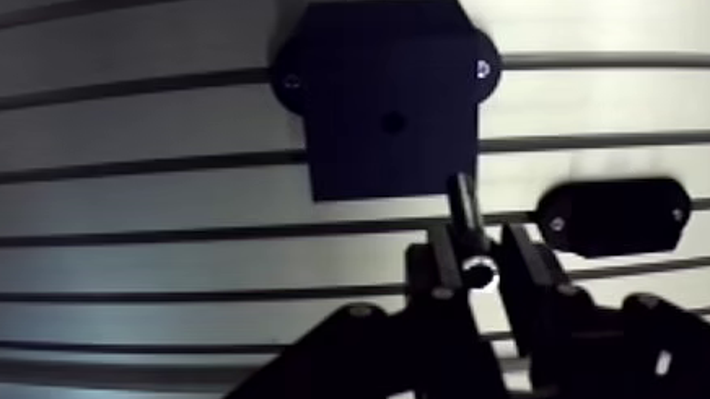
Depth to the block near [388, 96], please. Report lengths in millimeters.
256 millimeters from the camera.
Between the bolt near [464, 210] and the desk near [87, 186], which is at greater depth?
Farther: the desk
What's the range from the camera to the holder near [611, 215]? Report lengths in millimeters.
Roughly 351 millimeters from the viewpoint.
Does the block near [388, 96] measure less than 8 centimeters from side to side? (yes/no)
no
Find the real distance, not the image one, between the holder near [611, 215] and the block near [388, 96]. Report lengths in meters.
Looks like 0.17 meters.
